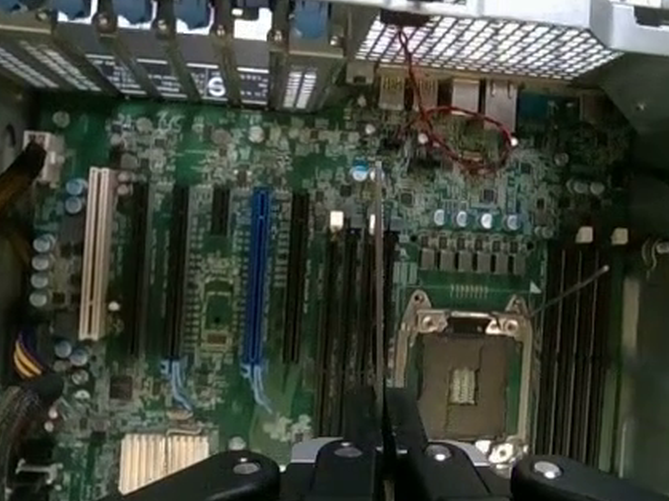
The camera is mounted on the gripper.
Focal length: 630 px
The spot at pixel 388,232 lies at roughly 13.2 in from the camera.
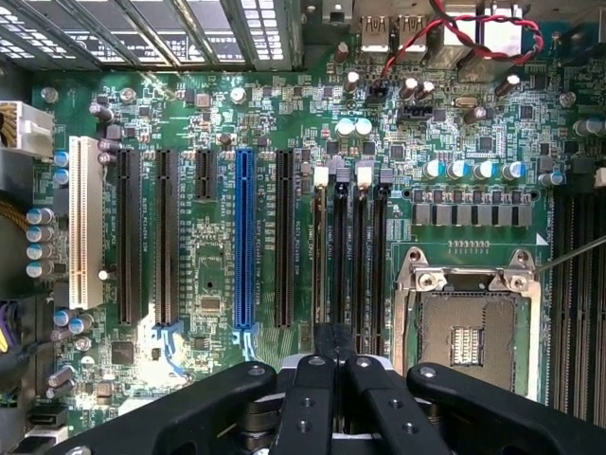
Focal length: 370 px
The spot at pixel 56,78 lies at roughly 7.8 in from the camera.
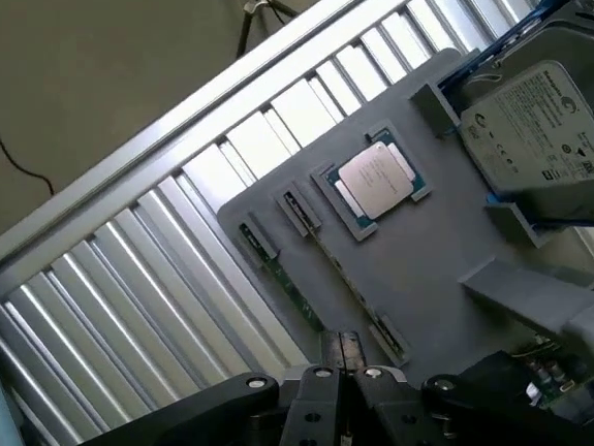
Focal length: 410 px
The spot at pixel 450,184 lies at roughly 11.3 in from the camera.
